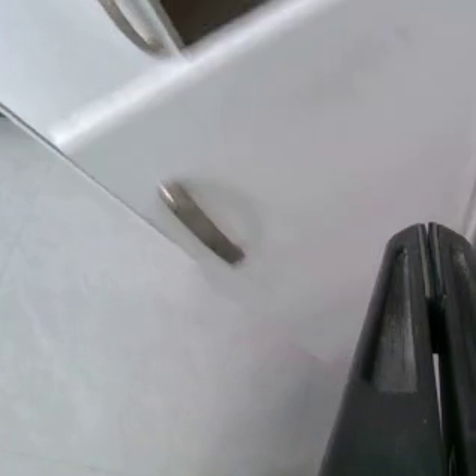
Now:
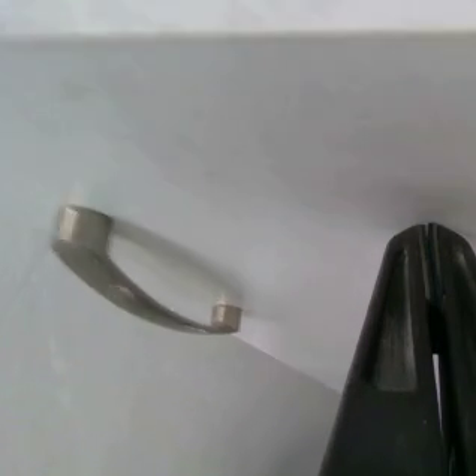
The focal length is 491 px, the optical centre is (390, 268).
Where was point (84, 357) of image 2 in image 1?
[67, 329]
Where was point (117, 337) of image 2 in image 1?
[94, 307]
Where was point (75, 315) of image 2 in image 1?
[52, 295]
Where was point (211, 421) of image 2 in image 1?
[190, 361]
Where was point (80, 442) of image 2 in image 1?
[75, 400]
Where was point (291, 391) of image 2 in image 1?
[254, 323]
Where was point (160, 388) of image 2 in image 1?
[141, 342]
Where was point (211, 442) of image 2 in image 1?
[192, 378]
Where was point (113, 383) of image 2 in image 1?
[97, 346]
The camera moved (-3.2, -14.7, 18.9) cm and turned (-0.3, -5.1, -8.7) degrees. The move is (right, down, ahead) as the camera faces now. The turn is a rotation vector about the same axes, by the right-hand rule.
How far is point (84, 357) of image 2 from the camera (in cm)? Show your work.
Match in image 1: (67, 329)
Lens distortion: small
Corrected for the turn = (67, 329) rotated by (0.3, 5.1, 8.7) degrees = (121, 280)
Parallax in y = 280 − 357 = -77 px
Pixels from centre = 280 − 268 = 12 px
Depth = (focal length × move down − pixels from centre × move ahead) ÷ parallax = (491 × (-14.7) − 12 × 18.9) ÷ (-77) = (-7217.7 − 226.8) ÷ (-77) = -7444.5 ÷ (-77) = 96.7 cm
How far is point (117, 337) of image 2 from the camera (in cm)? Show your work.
Match in image 1: (94, 307)
Lens distortion: small
Corrected for the turn = (94, 307) rotated by (0.3, 5.1, 8.7) degrees = (148, 263)
Parallax in y = 263 − 337 = -74 px
Pixels from centre = 263 − 268 = -5 px
Depth = (focal length × move down − pixels from centre × move ahead) ÷ parallax = (491 × (-14.7) − (-5) × 18.9) ÷ (-74) = (-7217.7 − (-94.5)) ÷ (-74) = -7123.2 ÷ (-74) = 96.3 cm
